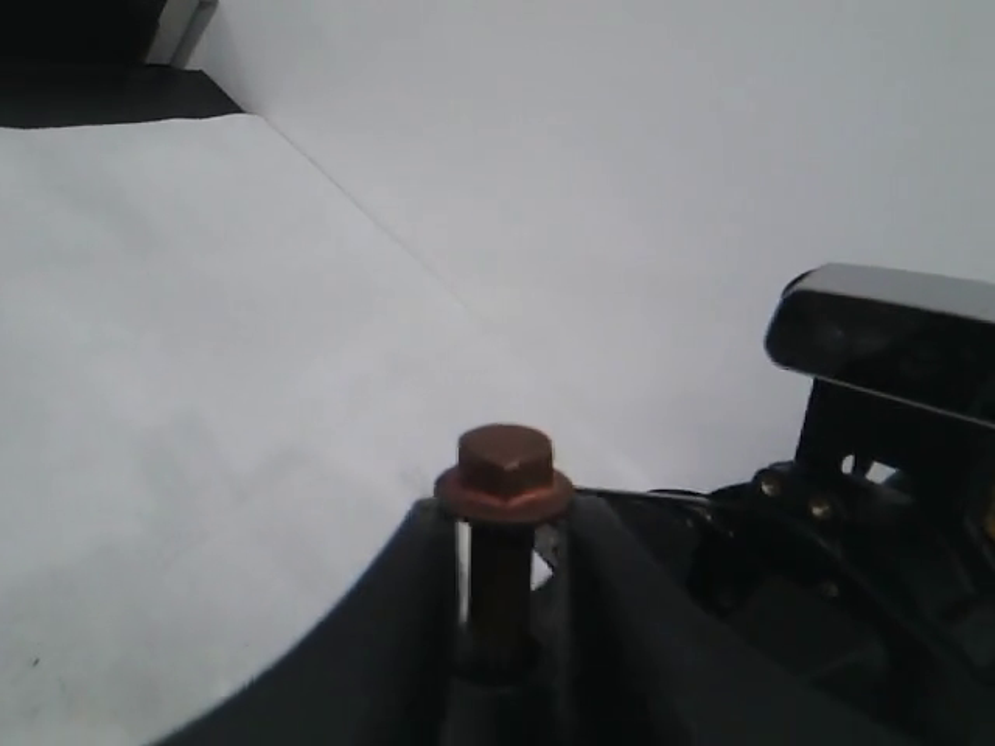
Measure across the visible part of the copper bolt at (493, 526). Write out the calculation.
Physical size: about 3.0 cm
Endpoints: (467, 631), (519, 426)
Apparent size = sqrt((519 - 467)^2 + (631 - 426)^2) = 211 px
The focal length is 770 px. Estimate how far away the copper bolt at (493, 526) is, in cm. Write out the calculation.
Distance from the camera = focal length * physical size / apparent size = 770 * 3.0 / 211 = 10.9 cm
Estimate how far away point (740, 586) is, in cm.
17.9
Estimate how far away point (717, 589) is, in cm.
18.2
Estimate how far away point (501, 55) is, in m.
0.603
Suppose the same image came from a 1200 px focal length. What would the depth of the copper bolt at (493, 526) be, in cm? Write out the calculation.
Distance from the camera = focal length * physical size / apparent size = 1200 * 3.0 / 211 = 17.1 cm
